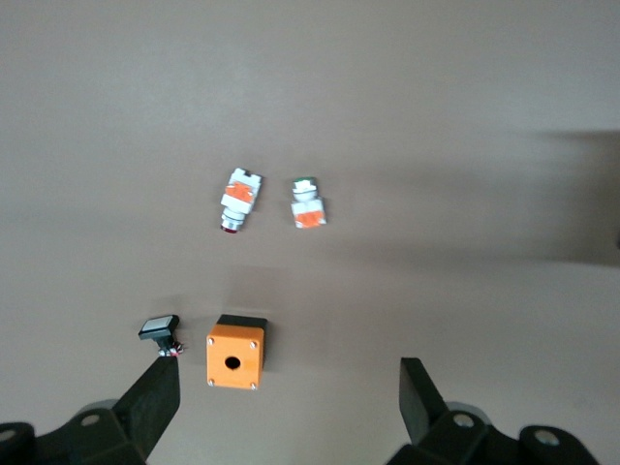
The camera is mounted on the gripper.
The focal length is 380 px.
- Answer this for the image: the point at <39, 250> closer to the camera than the point at <353, 81>? (yes/no)
- No.
- how far away is the point at <253, 35> from the camera in this shot
Tell me briefly.
- Roughly 459 mm from the viewpoint.
- Range to the point at <447, 46>? Answer in a sentence.
- I'd say 452 mm.
- Camera-to-point at <204, 436> range? Tell me briefly.
- Depth: 619 mm.
- distance camera the point at <414, 48>
Answer in a sentence.
- It's about 454 mm away.
- Depth estimate for the point at <494, 192>, please. Tell me briefly.
- Around 493 mm.
